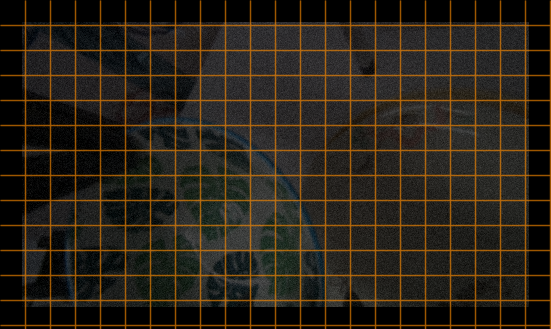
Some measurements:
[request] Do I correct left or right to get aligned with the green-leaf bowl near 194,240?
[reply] left
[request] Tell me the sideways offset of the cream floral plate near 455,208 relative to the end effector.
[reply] 11.0 cm right
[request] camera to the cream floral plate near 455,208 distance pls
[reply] 14.7 cm
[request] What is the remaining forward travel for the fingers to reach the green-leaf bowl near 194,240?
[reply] 4.1 cm
